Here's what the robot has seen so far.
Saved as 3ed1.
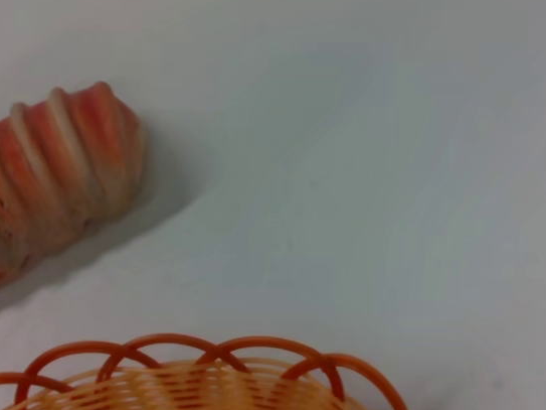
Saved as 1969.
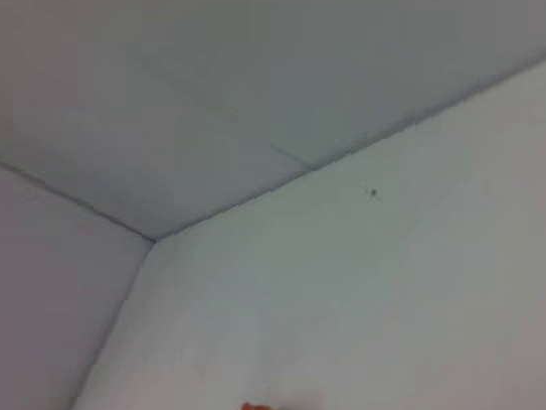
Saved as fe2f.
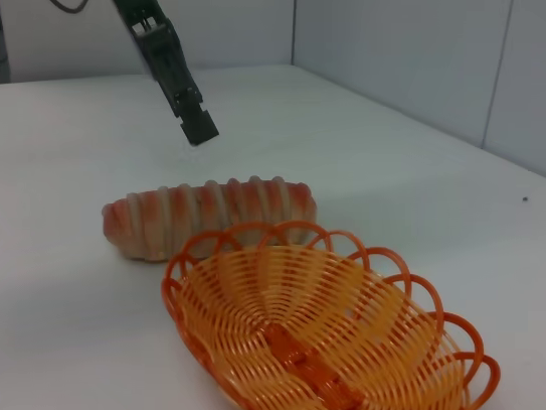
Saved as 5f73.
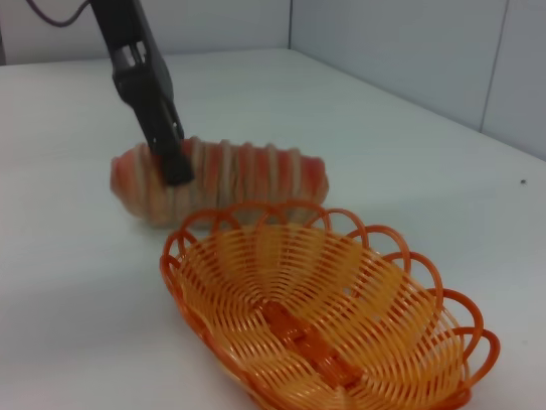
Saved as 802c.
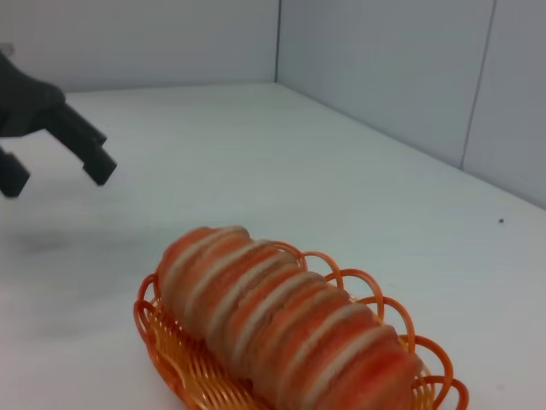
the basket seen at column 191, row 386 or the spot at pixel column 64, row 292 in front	The basket seen at column 191, row 386
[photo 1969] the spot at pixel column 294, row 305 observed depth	50.6 cm
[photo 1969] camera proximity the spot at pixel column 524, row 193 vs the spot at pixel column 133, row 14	The spot at pixel column 524, row 193
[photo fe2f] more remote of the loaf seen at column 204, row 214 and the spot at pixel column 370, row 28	The spot at pixel column 370, row 28
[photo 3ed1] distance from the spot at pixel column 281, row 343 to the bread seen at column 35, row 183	11.2 cm
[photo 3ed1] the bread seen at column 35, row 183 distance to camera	23.7 cm
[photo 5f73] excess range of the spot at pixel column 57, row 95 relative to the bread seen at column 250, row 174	29.3 cm
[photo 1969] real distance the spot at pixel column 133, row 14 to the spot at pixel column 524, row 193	30.5 cm
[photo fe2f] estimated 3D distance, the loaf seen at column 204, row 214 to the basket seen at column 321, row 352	13.0 cm
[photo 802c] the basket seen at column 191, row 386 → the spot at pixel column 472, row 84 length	43.2 cm
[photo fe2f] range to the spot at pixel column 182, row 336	26.1 cm
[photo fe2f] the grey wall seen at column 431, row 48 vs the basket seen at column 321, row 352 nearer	The basket
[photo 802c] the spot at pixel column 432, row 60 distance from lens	62.4 cm
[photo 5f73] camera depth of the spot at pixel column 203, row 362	29.3 cm
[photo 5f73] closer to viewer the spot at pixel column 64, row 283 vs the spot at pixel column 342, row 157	The spot at pixel column 64, row 283
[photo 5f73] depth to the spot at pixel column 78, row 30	80.0 cm
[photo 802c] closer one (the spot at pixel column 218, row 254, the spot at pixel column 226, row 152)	The spot at pixel column 218, row 254
